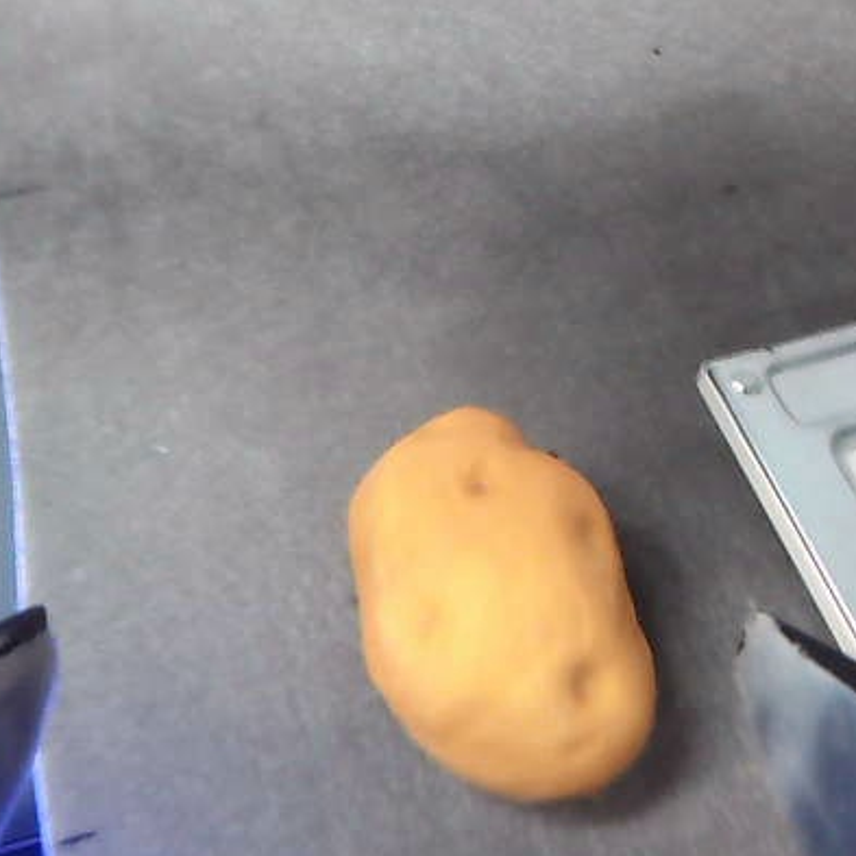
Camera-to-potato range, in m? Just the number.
0.203
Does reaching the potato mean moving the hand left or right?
right
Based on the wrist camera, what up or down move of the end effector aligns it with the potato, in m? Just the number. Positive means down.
+0.042
